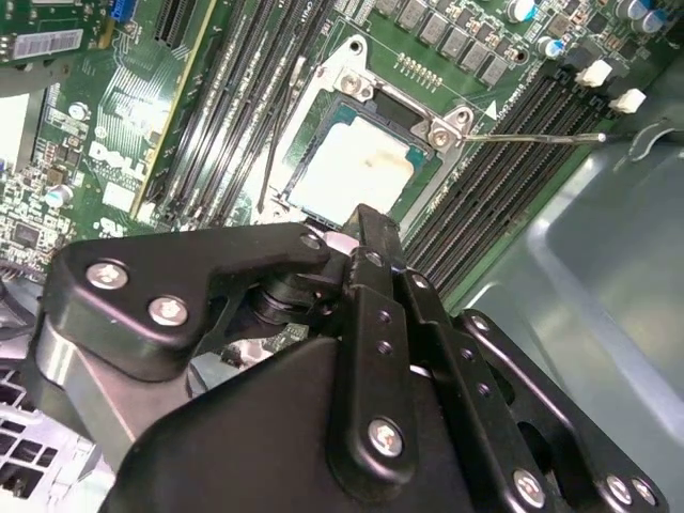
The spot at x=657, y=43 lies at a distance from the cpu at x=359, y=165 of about 14 centimeters.
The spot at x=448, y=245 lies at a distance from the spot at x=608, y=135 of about 9 centimeters.
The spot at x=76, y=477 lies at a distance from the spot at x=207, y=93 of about 22 centimeters.
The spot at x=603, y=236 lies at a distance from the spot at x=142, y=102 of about 21 centimeters.
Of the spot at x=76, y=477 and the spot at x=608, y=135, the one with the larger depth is the spot at x=76, y=477.
